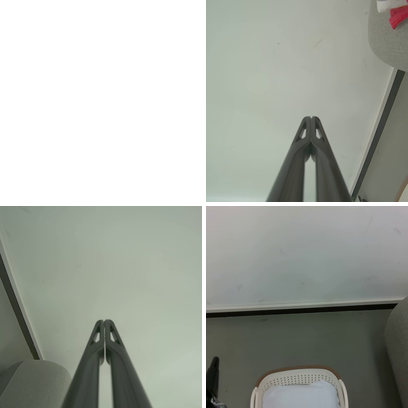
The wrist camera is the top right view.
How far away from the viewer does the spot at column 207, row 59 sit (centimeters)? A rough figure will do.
59 centimeters.

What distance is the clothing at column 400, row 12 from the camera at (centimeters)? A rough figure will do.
21 centimeters.

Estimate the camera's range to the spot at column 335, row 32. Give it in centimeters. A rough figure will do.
56 centimeters.

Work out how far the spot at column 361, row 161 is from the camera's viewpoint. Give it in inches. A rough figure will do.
32 inches.

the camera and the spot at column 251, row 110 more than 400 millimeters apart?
Yes.

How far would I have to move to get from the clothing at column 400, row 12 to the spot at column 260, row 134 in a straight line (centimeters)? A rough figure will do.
73 centimeters.

